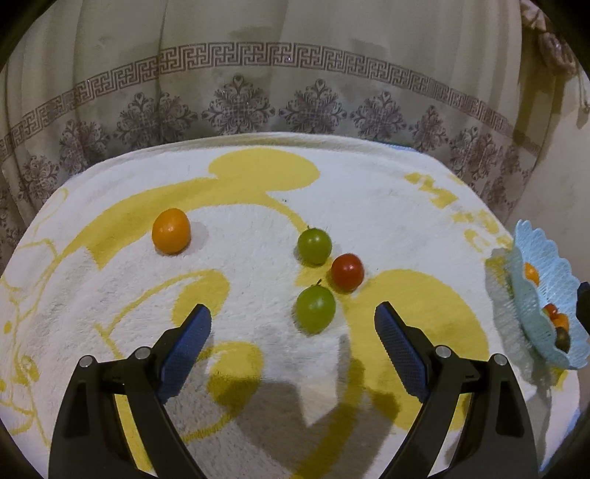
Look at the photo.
Input: Identify the one closer to the camera: the surface at (443, 205) or the surface at (239, 242).
Output: the surface at (239, 242)
Input: Distance of the surface at (238, 139) from the lens in m?
Output: 0.347 m
Input: Is the surface at (433, 206) farther from the camera than the surface at (104, 272)?
Output: yes
Input: What distance separates the surface at (99, 243) from the camera in m?
Output: 0.170 m
Input: Estimate how far from the lens the surface at (161, 215) is. Give it in m.
Output: 0.179 m
Input: What is the true 3D distance from the surface at (238, 139) to the surface at (239, 242) in m?
Output: 0.229 m
